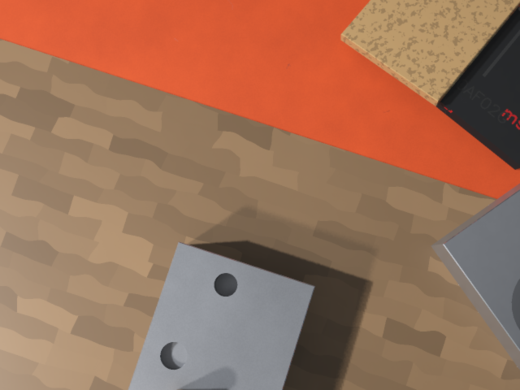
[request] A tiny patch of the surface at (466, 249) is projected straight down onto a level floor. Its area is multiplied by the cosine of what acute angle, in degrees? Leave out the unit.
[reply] 0
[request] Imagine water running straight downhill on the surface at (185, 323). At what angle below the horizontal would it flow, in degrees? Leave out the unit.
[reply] 0
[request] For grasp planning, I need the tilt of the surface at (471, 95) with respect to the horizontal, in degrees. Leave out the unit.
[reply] 0
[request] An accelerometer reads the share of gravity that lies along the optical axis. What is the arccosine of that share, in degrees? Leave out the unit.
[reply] 7
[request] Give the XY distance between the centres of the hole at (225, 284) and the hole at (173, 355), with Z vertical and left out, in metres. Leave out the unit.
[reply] 0.05
